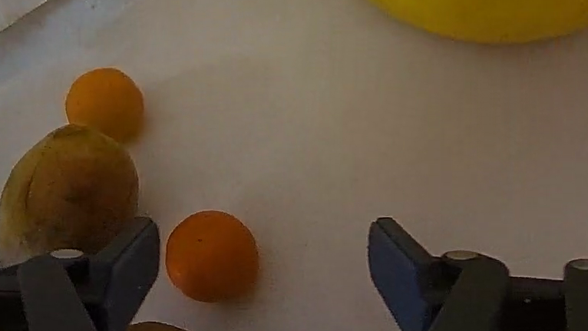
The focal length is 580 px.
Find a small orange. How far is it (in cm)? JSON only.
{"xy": [210, 247], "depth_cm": 19.0}
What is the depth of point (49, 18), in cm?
29.1
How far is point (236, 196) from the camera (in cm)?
22.7
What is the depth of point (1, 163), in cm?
26.0
